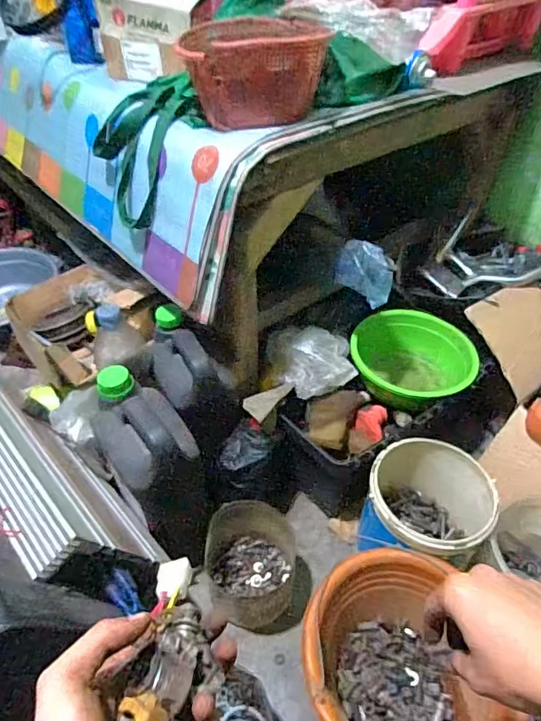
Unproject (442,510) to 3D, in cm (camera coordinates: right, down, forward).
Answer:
(29.0, 25.4, 82.6)

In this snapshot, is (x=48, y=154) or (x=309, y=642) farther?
(x=48, y=154)

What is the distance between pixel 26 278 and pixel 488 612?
4.361 ft

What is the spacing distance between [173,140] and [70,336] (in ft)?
1.472

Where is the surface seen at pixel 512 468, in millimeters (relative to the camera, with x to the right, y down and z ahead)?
(411, 182, 828)

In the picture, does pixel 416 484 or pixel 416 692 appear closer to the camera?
pixel 416 692

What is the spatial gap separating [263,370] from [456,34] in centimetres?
60.7

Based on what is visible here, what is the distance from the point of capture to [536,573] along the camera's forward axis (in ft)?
2.548

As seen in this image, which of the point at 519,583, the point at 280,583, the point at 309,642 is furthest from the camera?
the point at 280,583

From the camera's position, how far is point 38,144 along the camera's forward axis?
0.937 metres

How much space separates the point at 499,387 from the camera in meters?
0.858

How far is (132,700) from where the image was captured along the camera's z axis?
0.880 ft

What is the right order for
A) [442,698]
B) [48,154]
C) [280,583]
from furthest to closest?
1. [48,154]
2. [280,583]
3. [442,698]

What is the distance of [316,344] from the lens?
0.812m

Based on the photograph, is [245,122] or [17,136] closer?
[245,122]

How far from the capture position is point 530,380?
2.855 ft

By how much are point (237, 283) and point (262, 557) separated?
0.451 m

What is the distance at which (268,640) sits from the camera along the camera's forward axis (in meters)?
0.732

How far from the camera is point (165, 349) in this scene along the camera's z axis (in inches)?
30.79

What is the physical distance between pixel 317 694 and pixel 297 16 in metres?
0.854

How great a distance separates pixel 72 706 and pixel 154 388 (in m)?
0.527

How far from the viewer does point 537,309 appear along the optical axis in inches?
36.14

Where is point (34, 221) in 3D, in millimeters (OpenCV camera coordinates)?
(-715, -422, 1482)
